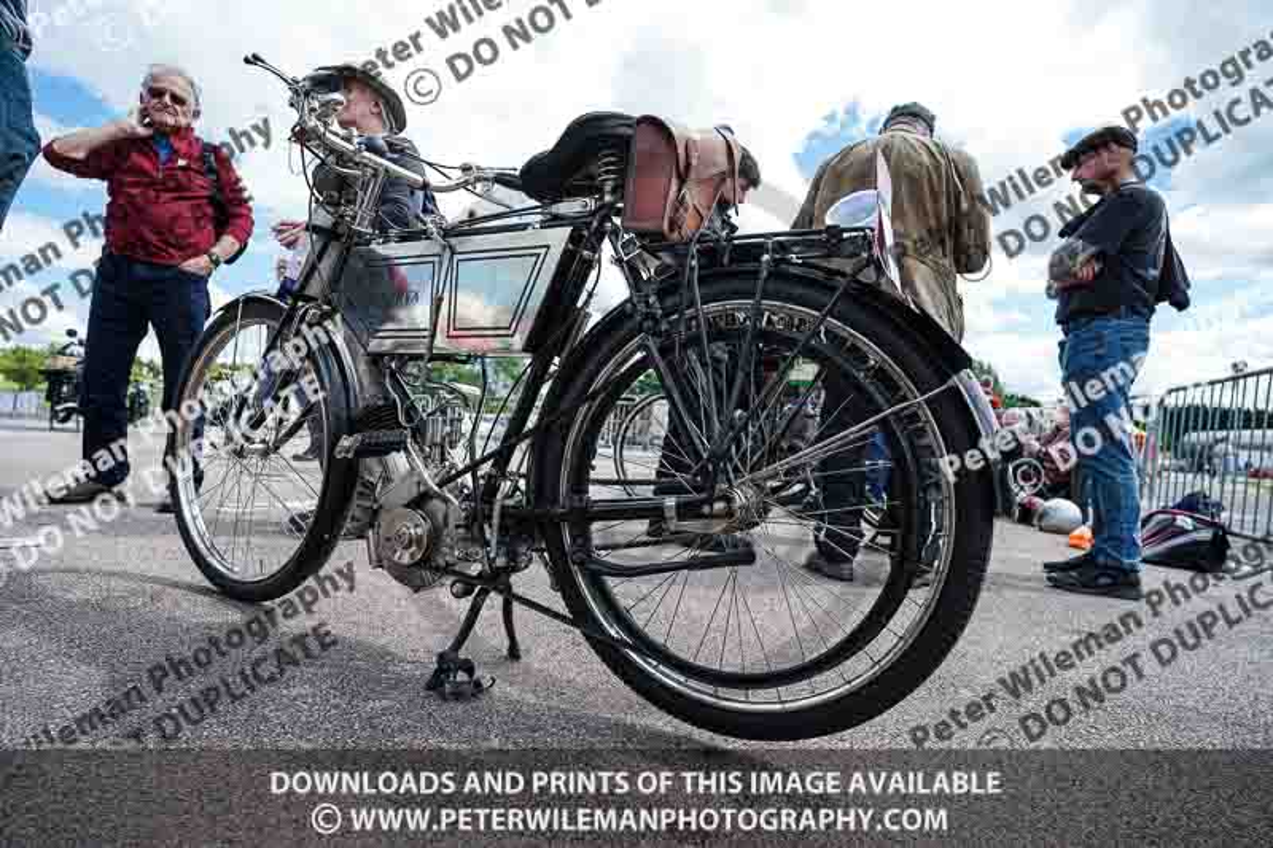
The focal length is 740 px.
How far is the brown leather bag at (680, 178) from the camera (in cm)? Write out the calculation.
Edge pixels: (661, 117), (661, 240)
Actual size: about 25.4 cm
Size in pixels = 240 - 117 = 123 px
Depth = focal length * actual size / size in pixels = 740 * 25.4 / 123 = 152.8 cm
